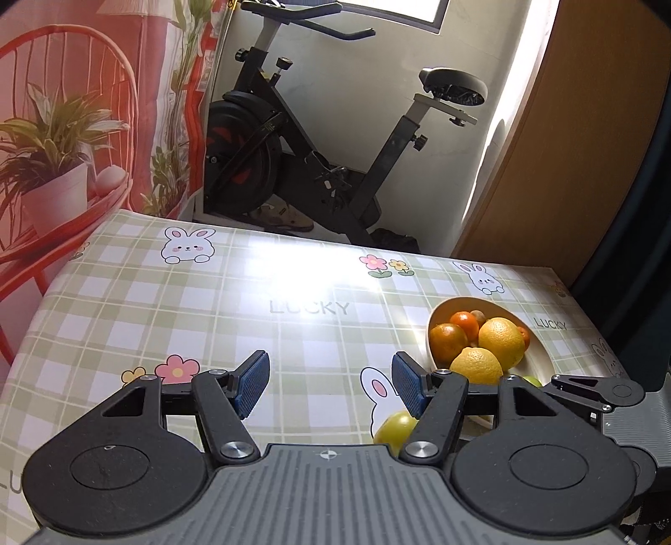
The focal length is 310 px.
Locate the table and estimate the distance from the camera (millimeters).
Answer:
(209, 318), 293 millimeters

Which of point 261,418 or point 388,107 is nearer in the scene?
point 261,418

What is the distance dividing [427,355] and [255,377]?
249 millimetres

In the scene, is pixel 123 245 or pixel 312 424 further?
pixel 123 245

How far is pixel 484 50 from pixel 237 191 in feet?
3.562

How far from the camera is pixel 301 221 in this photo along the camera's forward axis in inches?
50.16

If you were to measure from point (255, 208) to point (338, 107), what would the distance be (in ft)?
1.738

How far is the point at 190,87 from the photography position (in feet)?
2.370

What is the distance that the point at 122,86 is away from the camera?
0.380 metres

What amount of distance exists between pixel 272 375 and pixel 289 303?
0.303ft

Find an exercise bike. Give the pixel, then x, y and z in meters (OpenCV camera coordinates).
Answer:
(318,167), at (-0.030, -0.307, 0.792)

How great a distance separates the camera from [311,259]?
40.7 cm

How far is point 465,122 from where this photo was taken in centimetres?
76.4

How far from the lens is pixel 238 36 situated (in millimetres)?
983

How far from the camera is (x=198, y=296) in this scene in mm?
310

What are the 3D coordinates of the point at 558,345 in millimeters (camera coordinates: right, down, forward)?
(355, 97, 386)

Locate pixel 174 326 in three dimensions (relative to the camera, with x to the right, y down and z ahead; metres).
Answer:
(-0.149, 0.041, 0.273)

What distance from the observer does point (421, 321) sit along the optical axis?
1.187ft

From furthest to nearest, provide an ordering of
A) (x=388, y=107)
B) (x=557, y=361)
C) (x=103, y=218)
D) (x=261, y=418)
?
(x=388, y=107) > (x=103, y=218) > (x=557, y=361) > (x=261, y=418)

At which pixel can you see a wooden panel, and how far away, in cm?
[565, 146], 44.7 cm
